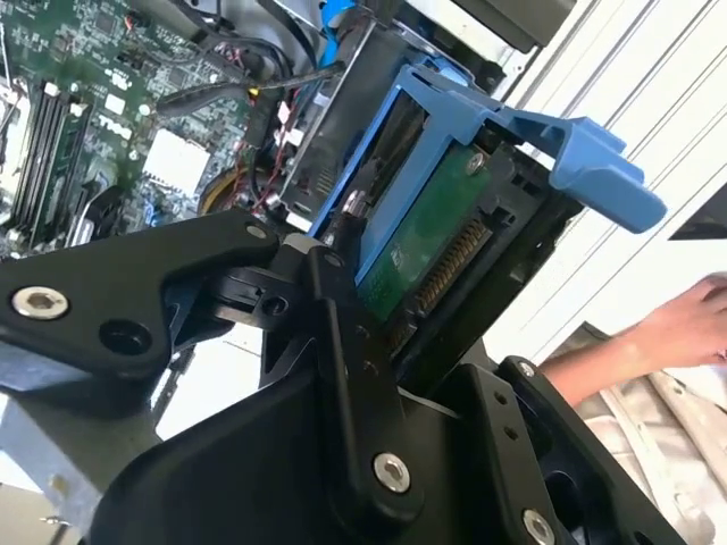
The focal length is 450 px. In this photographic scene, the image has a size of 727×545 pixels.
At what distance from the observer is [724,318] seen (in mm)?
537

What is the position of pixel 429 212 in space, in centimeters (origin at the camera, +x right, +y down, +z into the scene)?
(1.8, -1.5, 11.9)

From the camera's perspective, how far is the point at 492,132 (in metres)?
0.112

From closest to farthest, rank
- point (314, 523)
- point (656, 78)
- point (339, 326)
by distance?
point (314, 523), point (339, 326), point (656, 78)

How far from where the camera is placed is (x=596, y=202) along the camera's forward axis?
8.4 centimetres

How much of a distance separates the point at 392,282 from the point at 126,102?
0.338 metres

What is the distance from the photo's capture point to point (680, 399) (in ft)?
2.205

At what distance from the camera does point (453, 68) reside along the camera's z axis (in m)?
0.223

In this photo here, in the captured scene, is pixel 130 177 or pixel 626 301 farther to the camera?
pixel 626 301

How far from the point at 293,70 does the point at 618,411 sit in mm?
626

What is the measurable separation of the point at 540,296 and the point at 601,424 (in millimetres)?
307

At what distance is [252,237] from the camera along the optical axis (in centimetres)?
10.5

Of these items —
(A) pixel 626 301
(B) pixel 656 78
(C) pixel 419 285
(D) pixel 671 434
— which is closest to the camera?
(C) pixel 419 285

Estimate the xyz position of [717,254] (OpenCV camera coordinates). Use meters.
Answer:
(0.416, -0.019, 0.520)

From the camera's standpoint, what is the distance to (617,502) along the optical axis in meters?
0.087

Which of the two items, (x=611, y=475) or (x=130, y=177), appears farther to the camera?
(x=130, y=177)

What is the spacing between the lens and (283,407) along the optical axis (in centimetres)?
7.5

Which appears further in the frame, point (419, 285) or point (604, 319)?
point (604, 319)

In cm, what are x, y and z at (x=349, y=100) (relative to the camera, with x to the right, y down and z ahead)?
(-0.7, -9.1, 24.0)

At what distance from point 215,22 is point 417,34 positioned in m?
0.188

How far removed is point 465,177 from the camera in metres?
0.110

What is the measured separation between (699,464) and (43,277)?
0.805 meters

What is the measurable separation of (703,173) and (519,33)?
0.314 meters
